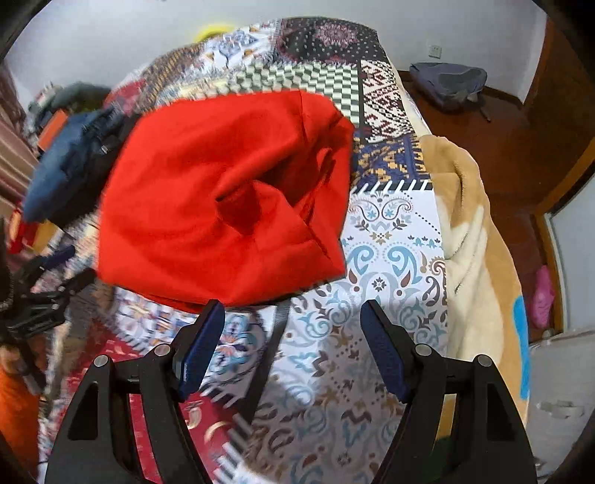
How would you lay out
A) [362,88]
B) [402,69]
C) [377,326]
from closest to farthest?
[377,326], [362,88], [402,69]

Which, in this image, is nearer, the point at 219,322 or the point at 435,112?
the point at 219,322

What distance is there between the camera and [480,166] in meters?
0.71

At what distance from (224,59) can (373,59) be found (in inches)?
11.86

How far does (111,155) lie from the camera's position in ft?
0.93

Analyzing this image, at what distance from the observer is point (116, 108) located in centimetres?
36.1

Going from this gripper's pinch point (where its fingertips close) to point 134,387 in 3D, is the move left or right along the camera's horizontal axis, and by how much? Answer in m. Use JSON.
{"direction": "left", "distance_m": 0.057}

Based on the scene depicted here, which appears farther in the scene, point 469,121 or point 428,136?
point 469,121

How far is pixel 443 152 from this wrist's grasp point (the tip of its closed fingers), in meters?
0.18

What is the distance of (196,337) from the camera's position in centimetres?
7.8

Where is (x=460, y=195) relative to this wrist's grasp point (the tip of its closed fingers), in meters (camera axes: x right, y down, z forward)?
(0.132, -0.077, 0.011)

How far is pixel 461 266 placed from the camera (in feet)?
0.38

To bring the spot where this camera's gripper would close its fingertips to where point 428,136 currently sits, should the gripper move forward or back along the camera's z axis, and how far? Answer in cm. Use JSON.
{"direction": "forward", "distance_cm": 3.5}

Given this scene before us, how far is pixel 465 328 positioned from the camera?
100mm

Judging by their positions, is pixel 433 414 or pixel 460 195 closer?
pixel 433 414

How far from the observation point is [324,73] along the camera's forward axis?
0.30 metres

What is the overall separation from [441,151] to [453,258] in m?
0.10

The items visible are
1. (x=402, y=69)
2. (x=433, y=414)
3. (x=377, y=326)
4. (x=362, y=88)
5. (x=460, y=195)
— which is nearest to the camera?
(x=433, y=414)

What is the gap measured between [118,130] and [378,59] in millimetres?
497

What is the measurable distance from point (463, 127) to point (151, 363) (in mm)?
1348

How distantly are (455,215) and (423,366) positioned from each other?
0.393ft

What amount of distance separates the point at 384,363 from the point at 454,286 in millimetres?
71

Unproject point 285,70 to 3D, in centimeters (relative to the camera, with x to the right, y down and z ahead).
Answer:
(-0.8, -30.9, 31.4)

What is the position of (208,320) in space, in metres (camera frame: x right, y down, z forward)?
(-0.035, 0.031, 0.089)

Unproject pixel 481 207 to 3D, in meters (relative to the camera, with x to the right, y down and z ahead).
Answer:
(0.149, -0.031, 0.131)

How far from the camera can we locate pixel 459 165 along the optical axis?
148 mm

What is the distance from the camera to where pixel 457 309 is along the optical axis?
0.337 feet
